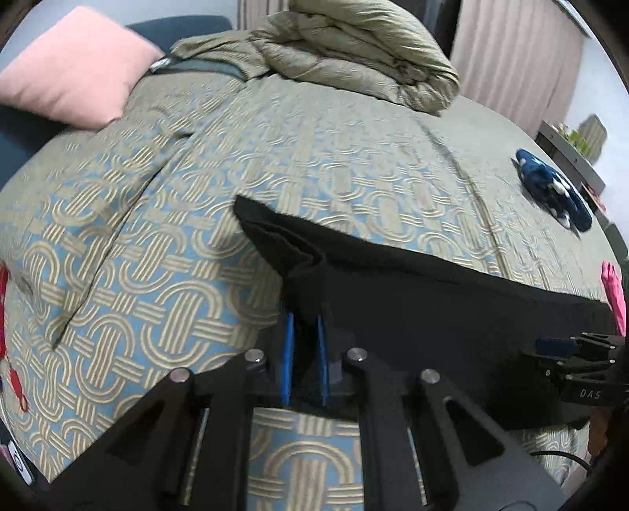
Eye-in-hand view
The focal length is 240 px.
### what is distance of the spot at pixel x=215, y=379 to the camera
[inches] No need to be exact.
roughly 3 in

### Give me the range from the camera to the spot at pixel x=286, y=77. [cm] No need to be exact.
roughly 66 cm

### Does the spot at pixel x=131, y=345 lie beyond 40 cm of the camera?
no

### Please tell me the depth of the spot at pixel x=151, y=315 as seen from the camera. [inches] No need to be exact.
roughly 8 in

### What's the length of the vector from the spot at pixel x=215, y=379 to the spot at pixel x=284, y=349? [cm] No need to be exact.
roughly 3 cm

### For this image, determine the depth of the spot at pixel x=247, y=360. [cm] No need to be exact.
roughly 7 cm

